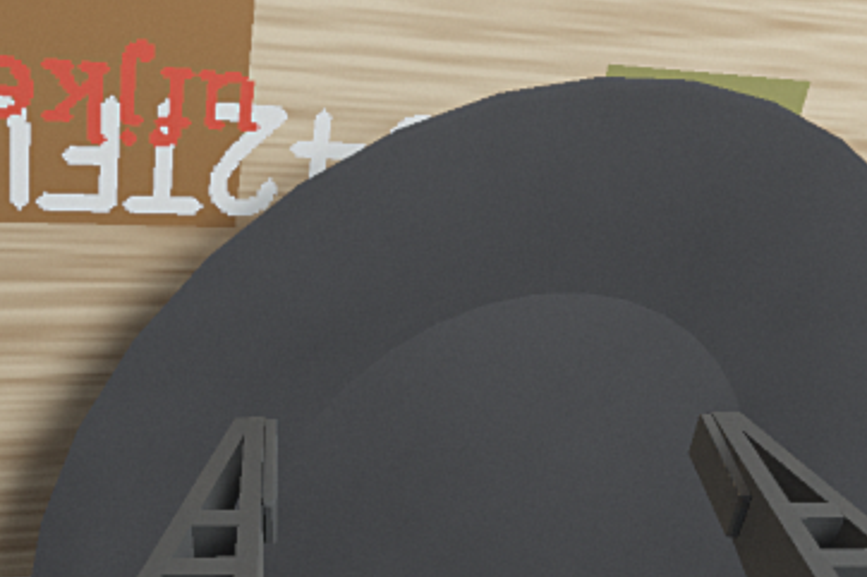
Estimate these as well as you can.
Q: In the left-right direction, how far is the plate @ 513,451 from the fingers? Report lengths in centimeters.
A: right 2.7 cm
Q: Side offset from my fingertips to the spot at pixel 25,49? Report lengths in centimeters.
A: left 8.4 cm
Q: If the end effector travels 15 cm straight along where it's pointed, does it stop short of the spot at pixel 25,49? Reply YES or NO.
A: NO
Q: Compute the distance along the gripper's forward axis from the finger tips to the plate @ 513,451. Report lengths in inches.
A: 3.1 in
